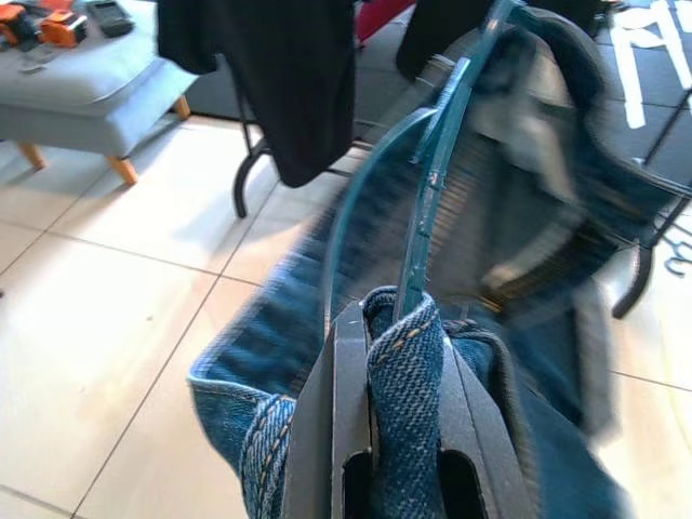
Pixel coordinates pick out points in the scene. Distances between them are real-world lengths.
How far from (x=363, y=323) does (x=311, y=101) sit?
0.853 m

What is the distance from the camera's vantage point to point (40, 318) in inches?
39.37

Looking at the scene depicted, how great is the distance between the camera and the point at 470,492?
62mm

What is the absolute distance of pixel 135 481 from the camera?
2.624 feet

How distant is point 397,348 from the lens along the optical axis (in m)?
0.069

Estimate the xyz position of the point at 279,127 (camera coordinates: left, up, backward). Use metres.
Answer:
(0.135, 0.257, -0.884)

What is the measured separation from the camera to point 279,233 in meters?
1.146

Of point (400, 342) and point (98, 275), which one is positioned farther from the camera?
point (98, 275)

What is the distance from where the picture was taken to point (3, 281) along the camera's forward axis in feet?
3.485

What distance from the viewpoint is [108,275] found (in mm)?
1066

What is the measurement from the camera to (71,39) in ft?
3.464

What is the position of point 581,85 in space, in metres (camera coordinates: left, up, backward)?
(-0.091, 0.065, -0.169)

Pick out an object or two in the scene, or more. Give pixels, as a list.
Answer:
- teal plastic hanger (433, 163)

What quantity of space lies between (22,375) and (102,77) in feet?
2.243

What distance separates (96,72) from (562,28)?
1121 mm

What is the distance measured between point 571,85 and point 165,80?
1.267 m

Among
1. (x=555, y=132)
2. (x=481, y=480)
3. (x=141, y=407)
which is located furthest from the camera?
(x=141, y=407)

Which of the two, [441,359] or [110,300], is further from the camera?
[110,300]
